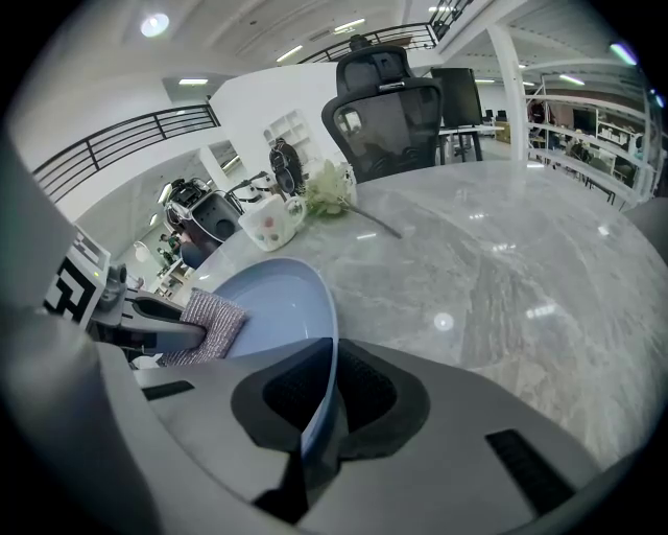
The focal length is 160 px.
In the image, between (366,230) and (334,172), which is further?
(334,172)

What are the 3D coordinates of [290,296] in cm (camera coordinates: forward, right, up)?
(16.7, -5.0, -3.8)

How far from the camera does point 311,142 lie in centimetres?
279.2

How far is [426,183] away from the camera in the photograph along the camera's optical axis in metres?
0.28

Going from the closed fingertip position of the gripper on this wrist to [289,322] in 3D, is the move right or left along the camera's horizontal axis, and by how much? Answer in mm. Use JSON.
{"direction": "left", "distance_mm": 40}

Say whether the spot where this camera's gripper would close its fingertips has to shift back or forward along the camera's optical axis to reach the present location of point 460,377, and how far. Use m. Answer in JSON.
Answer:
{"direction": "back", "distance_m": 0.056}

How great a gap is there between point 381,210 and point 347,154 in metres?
0.47

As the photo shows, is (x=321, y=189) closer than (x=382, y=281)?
No

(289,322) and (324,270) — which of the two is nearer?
(289,322)

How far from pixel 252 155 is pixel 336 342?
14.570 ft

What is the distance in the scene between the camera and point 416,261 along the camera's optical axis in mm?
155

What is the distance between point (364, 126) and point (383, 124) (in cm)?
7.6

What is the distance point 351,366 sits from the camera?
0.280 feet

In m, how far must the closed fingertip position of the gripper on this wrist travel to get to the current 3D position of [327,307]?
0.03

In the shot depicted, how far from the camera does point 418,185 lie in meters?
0.29

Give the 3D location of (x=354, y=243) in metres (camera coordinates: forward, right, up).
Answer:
(0.222, 0.026, 0.025)

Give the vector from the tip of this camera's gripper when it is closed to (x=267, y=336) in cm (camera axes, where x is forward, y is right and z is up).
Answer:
(4.3, -6.5, -2.6)

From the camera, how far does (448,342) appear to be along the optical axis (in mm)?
92

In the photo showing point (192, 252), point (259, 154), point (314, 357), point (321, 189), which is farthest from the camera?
point (259, 154)

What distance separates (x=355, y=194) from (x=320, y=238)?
0.437 feet

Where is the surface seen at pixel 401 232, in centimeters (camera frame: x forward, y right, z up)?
(20.0, 8.7, 3.9)

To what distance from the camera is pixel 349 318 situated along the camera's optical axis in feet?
0.46

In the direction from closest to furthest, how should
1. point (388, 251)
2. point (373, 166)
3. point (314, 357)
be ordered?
1. point (314, 357)
2. point (388, 251)
3. point (373, 166)

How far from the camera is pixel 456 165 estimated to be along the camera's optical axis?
1.002 feet

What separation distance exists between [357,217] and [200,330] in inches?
11.48

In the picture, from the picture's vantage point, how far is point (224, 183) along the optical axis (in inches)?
125.63

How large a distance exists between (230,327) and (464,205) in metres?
0.36
